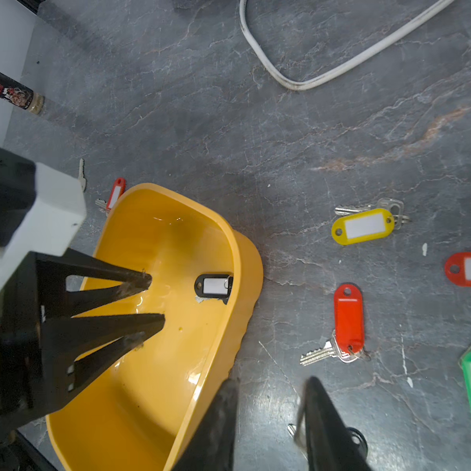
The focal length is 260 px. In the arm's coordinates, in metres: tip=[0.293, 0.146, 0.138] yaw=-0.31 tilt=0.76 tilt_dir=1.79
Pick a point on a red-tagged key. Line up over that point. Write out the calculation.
Red-tagged key: pixel (347, 298)
Where the gripper would land: (342, 330)
Offset right in the picture ≈ 0.005 m
Offset up in the picture ≈ 0.024 m
Picture right, in the arm's axes = (cos(yaw), sin(yaw)) = (cos(-0.31), sin(-0.31)) = (0.952, -0.305)
Picture up, in the arm's axes = (-sin(yaw), cos(yaw)) = (0.305, 0.952)
Move = offset right · picture right + offset up · picture up = 0.005 · (0.952, -0.305) + 0.024 · (0.305, 0.952) = (0.012, 0.021) m
Target = tip + move = (0.293, 0.146) + (0.012, 0.021) = (0.305, 0.167) m
Distance to move = √(0.012² + 0.021²) = 0.024 m
Lined up before the move (within 0.02 m)? 0.024 ≥ 0.02, so no
